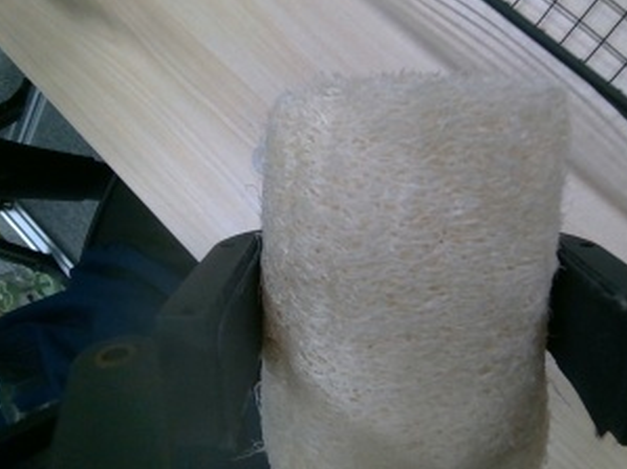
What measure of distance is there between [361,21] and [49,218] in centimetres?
137.6

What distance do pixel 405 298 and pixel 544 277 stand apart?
0.03 meters

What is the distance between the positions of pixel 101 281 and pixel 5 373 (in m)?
0.10

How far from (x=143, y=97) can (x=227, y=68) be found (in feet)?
0.22

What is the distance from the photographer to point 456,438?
0.08m

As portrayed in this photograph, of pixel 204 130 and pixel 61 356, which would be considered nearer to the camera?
pixel 204 130

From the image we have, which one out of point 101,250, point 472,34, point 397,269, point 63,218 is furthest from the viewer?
point 63,218

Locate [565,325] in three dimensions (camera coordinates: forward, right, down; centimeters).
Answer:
(8.2, 4.8, 1.7)

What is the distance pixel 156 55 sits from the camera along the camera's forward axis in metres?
0.29

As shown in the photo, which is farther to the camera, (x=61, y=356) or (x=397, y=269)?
(x=61, y=356)

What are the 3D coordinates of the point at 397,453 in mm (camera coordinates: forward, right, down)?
(78, 15, 38)

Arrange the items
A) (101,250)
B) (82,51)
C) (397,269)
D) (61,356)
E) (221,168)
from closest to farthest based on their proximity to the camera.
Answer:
1. (397,269)
2. (221,168)
3. (82,51)
4. (61,356)
5. (101,250)

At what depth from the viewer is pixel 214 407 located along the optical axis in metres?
0.07

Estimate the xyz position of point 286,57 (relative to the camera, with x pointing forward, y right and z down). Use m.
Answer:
(0.248, -0.014, -0.096)

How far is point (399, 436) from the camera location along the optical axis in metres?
0.08

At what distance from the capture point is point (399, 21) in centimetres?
21.7

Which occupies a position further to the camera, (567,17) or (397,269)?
(567,17)

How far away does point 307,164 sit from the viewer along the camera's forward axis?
73 millimetres

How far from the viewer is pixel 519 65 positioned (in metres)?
0.20

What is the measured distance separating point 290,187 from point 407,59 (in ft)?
0.55

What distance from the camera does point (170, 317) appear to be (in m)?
0.07

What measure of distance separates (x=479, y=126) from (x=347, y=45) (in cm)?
18.5

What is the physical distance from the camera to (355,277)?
0.07m
